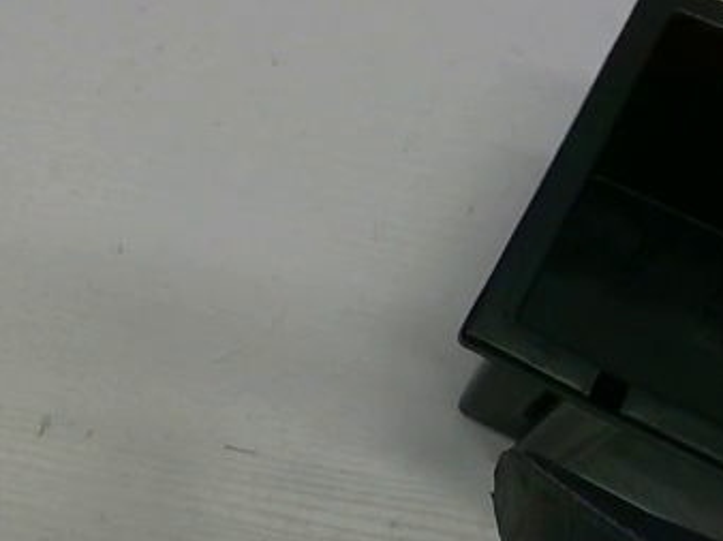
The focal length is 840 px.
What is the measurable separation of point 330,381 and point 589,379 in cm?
9.3

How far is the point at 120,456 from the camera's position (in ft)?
0.81

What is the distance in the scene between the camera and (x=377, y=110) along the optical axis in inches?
12.03

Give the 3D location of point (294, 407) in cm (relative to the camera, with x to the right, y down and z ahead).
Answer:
(-2.1, 4.2, 25.7)

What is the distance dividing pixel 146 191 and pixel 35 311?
0.06 meters

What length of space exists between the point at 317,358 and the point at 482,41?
0.443 ft

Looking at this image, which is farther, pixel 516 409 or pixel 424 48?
pixel 424 48

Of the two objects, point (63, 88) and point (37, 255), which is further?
point (63, 88)

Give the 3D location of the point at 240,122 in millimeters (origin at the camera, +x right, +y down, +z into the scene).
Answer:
(-43, -52, 300)

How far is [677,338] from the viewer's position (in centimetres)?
27.8

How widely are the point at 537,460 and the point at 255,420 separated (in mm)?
132

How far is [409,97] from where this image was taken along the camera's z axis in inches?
12.14

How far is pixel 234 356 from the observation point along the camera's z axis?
0.26 metres

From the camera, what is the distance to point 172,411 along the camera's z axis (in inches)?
9.99

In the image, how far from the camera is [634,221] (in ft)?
0.97

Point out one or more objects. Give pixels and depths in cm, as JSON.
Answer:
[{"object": "black square tray", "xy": [557, 212], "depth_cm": 20.8}]

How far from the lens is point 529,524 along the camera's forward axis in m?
0.13

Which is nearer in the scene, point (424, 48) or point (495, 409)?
point (495, 409)
